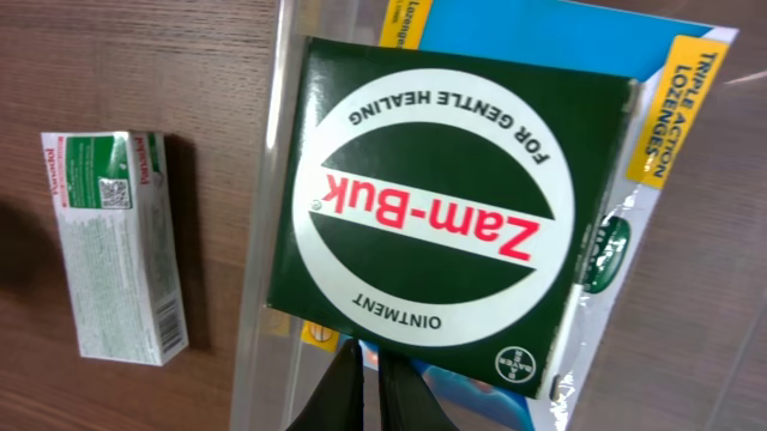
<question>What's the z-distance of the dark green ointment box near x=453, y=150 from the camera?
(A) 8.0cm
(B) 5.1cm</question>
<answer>A</answer>
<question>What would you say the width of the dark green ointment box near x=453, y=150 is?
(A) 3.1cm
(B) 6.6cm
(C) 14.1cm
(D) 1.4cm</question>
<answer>B</answer>
